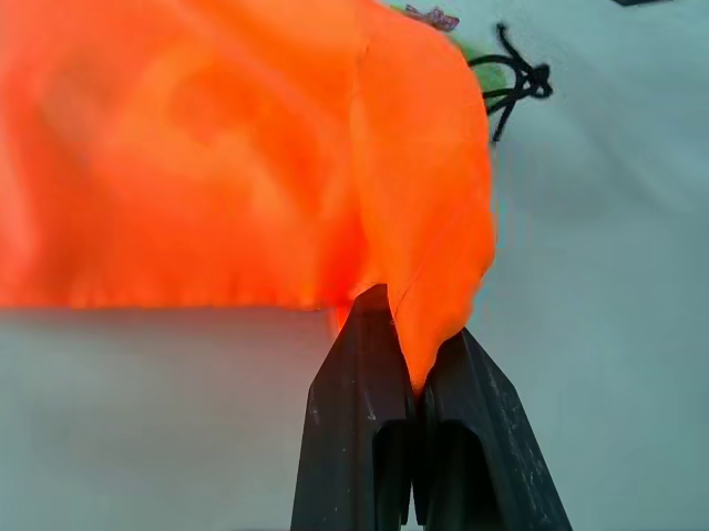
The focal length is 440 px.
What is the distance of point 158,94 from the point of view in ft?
0.45

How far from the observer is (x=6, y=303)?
103 mm

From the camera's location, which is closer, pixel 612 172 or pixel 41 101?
pixel 41 101

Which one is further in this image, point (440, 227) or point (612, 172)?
point (612, 172)

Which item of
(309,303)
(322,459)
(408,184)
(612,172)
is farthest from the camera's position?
(612,172)

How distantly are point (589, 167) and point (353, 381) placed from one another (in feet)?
0.66

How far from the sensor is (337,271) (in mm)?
106

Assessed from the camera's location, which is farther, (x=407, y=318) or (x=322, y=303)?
(x=322, y=303)

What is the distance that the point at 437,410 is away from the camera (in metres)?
0.06

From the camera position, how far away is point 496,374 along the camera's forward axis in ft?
0.22

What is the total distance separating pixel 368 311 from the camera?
0.07m

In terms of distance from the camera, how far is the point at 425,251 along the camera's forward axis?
7.1 cm

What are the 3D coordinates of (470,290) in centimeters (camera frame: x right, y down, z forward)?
(1.9, 0.4, 7.1)

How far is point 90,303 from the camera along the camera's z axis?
106 millimetres

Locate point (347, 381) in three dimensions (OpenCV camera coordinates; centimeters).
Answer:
(-0.1, 1.7, 6.4)

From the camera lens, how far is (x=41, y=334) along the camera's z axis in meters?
0.10

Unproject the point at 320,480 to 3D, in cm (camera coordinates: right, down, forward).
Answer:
(-0.4, 2.7, 5.5)

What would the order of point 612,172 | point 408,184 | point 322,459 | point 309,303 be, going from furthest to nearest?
point 612,172, point 309,303, point 408,184, point 322,459

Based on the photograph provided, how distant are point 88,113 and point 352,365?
120mm

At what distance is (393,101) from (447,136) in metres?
0.01

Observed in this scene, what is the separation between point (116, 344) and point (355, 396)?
0.07 m

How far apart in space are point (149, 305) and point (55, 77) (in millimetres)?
83
